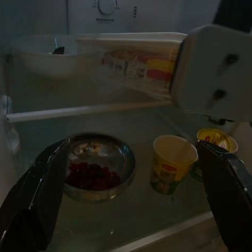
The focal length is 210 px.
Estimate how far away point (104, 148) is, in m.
0.440
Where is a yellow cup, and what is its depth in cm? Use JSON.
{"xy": [173, 162], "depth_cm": 37.4}
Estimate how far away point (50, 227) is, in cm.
7.5
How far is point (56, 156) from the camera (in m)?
0.087
